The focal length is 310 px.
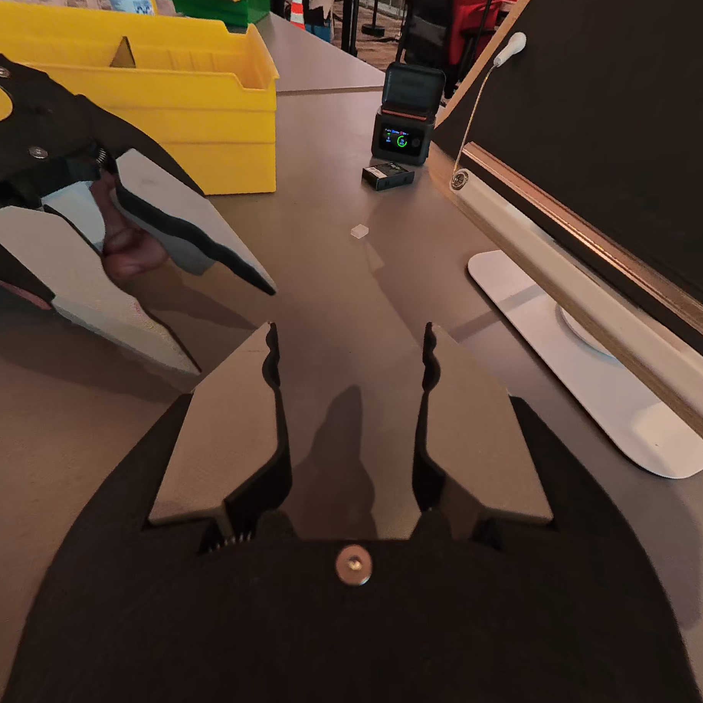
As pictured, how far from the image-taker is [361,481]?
17.3 cm

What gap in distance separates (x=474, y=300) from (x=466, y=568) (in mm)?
255

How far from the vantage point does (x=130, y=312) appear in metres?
0.14

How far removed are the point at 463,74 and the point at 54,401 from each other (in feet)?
8.88

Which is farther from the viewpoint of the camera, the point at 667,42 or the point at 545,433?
the point at 667,42

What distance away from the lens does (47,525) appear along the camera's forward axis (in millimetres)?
147

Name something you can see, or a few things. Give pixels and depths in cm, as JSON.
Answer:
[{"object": "black panel", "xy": [621, 145], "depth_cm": 15.4}, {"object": "small black box", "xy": [386, 176], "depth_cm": 36.8}, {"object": "lit screen", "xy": [402, 136], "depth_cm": 39.9}, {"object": "yellow bin", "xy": [164, 105], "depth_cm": 25.5}, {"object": "table", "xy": [335, 264], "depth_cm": 28.4}]

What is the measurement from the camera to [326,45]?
2.580 feet

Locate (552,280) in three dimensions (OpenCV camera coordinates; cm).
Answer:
(10.4, -3.6, 15.7)

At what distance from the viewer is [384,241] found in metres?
0.31

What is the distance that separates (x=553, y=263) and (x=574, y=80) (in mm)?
108

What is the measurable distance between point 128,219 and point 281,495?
0.657 ft

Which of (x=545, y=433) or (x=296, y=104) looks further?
(x=296, y=104)

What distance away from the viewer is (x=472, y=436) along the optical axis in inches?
3.04

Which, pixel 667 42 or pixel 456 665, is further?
pixel 667 42

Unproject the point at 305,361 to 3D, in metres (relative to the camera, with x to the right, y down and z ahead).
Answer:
(-0.031, 0.007, 0.218)

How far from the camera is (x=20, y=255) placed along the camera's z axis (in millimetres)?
128

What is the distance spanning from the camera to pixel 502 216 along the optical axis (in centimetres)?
17.7
